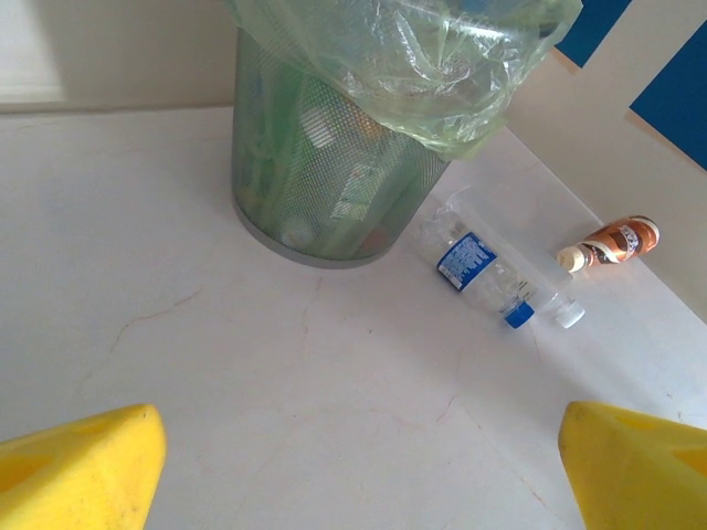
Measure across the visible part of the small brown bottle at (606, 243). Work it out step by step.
Real size ≈ 5.2 cm
Endpoints: (601, 227), (614, 262)
Apparent size = √((614 - 601)² + (262 - 227)²) = 37 px
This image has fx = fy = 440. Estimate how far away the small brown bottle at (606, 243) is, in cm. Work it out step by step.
Depth = focal length · real size / apparent size = 440 · 5.2 / 37 = 61.8 cm
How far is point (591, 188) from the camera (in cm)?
78.9
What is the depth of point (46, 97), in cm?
50.4
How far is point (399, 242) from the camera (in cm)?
53.4
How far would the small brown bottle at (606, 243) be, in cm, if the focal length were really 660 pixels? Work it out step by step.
Depth = focal length · real size / apparent size = 660 · 5.2 / 37 = 92.8 cm
